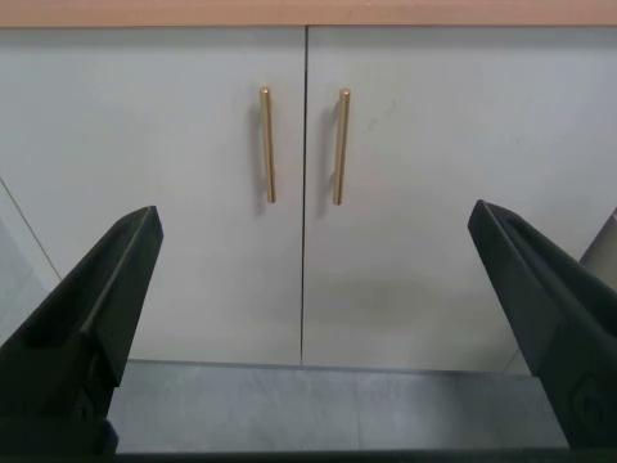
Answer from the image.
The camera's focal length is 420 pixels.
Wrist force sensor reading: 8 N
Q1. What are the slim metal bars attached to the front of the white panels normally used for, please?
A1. Pulling the doors open or closed.

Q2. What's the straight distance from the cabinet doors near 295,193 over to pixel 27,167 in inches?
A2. around 13.0 inches

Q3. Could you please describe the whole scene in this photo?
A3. The photo shows a pair of plain white cabinet doors, each with a slim vertical brass-coloured handle near the centre gap. A light wood-toned strip runs along the top, and a grey floor is visible below. Two dark gripper fingers reach in from the left and right edges.

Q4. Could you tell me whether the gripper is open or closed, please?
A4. The gripper is open.

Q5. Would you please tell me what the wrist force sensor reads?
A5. The wrist force sensor reads 8 N.

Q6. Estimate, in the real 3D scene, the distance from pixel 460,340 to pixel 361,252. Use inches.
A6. around 12.2 inches

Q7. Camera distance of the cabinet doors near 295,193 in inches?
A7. around 20.5 inches

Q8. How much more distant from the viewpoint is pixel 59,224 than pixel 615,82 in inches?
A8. around 5.2 inches

